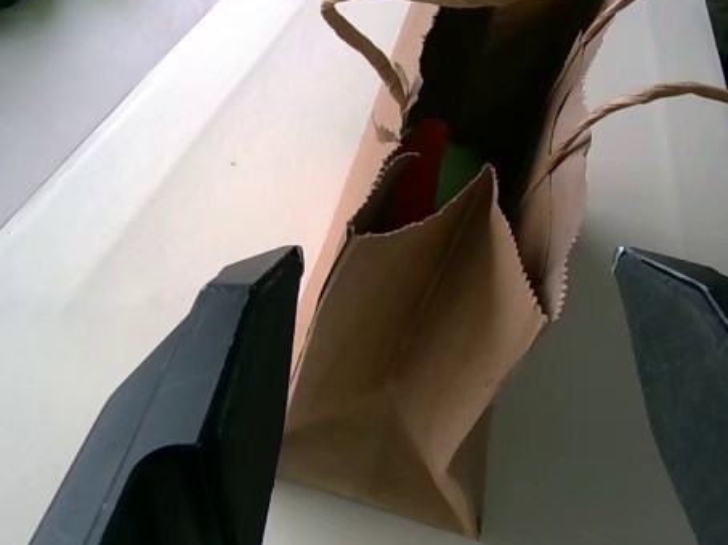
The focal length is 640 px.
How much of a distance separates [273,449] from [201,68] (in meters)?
0.366

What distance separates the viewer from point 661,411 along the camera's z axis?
8.5cm

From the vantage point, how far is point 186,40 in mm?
423

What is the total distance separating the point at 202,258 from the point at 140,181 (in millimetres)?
65

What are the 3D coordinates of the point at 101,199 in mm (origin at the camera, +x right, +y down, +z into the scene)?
(-130, -37, 327)

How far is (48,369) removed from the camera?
26.4 centimetres

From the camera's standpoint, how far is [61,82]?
1.277 ft

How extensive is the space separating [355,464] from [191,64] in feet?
0.960

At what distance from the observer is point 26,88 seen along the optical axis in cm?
38.4

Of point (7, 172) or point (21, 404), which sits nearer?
point (21, 404)

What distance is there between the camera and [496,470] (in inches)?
8.74

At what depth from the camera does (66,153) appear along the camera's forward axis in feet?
1.143

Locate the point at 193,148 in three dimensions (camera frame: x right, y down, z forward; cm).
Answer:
(-9.3, -6.8, 35.5)

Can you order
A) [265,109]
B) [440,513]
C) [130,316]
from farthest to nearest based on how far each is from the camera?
1. [265,109]
2. [130,316]
3. [440,513]

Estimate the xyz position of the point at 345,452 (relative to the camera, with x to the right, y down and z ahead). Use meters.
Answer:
(-0.006, 0.060, 0.216)

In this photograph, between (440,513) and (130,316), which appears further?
(130,316)

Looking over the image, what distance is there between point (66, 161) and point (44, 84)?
78 mm

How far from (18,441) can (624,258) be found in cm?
23.1

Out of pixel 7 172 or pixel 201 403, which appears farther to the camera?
pixel 7 172

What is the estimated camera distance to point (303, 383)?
0.591 ft

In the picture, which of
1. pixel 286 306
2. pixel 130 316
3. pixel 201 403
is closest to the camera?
pixel 201 403

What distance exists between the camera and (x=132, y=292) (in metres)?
0.291

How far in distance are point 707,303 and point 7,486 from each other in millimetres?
241
